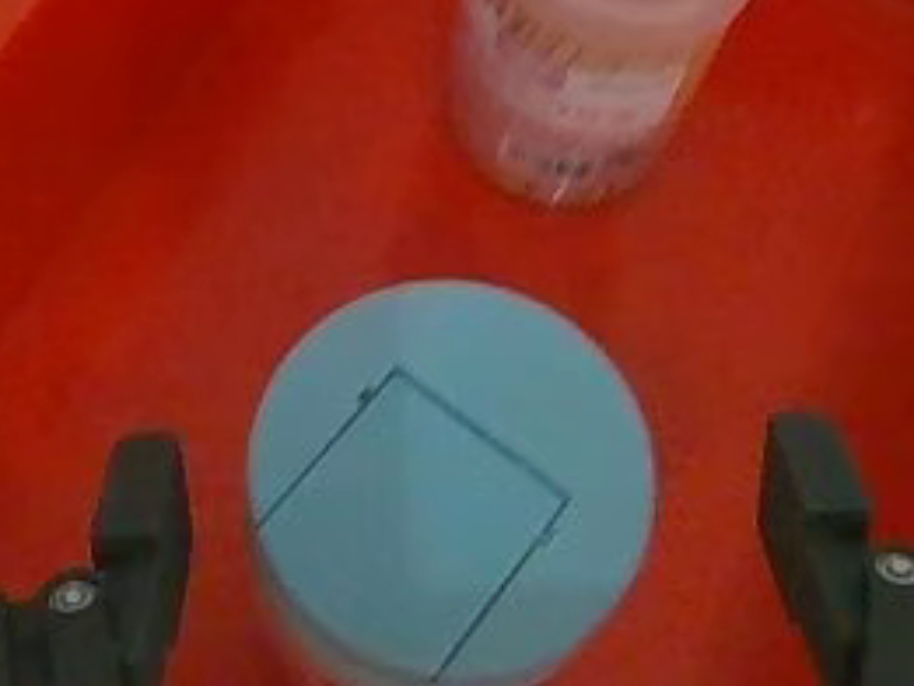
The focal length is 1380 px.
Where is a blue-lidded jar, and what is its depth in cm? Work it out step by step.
Position in the image: (449, 495)
Opposite edges: (298, 636), (590, 344)
Size in the image = √((590 - 298)² + (636 - 344)²) = 413 px
True size ≈ 5.0 cm
Distance from the camera = focal length × true size / size in the image = 1380 × 5.0 / 413 = 16.7 cm
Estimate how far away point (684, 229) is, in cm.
28.3
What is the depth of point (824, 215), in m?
0.287
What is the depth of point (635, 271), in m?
0.277
